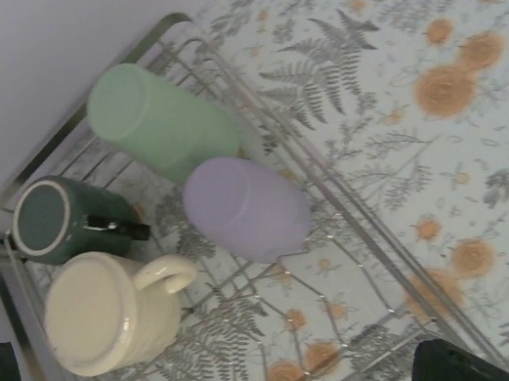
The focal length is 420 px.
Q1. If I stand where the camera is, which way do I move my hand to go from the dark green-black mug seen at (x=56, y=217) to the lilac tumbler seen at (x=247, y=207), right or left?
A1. right

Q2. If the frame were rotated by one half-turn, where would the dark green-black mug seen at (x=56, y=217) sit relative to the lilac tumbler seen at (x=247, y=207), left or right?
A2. right

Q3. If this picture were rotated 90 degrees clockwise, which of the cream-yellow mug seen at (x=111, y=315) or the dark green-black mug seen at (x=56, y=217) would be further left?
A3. the cream-yellow mug

